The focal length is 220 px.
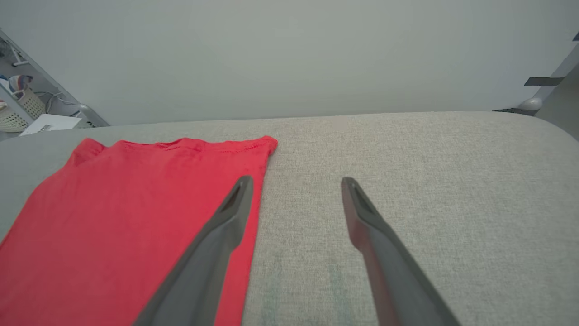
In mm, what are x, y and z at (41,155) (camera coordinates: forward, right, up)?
(355, -418, 11)

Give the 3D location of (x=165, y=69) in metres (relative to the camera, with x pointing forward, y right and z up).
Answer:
(0.504, -0.284, 0.213)

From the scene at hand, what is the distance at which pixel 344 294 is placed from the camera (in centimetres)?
18.2

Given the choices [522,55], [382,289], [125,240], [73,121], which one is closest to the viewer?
[382,289]

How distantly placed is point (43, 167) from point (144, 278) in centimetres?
29.5

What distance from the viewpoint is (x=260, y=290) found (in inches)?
7.51

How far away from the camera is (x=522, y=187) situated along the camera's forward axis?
22.2 centimetres

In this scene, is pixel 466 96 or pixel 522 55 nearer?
pixel 522 55

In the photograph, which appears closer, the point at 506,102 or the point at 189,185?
the point at 189,185

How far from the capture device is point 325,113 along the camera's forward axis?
542 mm

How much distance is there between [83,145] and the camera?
13.34 inches

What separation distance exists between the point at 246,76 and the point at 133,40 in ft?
0.803

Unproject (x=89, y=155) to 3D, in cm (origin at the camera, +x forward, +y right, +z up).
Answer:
(33.1, -30.5, 1.0)

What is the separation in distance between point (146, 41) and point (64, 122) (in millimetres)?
580

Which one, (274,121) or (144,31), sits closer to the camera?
(274,121)

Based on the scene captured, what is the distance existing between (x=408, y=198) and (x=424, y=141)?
91mm

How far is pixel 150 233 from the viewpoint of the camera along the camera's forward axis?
9.24 inches

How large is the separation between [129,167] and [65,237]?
0.104 m

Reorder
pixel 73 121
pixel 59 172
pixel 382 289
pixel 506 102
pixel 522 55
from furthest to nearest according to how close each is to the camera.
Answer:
pixel 73 121 > pixel 506 102 > pixel 522 55 > pixel 59 172 > pixel 382 289

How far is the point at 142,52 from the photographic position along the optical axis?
47.6 centimetres

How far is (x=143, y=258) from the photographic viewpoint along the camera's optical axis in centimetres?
21.9

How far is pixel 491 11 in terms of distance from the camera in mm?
328

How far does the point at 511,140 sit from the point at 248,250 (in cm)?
33.6
